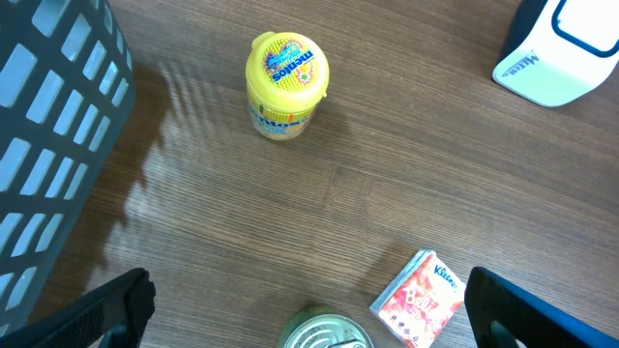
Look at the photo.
| the can near (286, 68) position wrt fingertips | left: 0.6 inches, then up: 1.8 inches, then forward: 5.7 inches |
| sideways alignment to the red packet | right: 3.5 inches |
| TCP approach offset of the red packet | 4.4 inches |
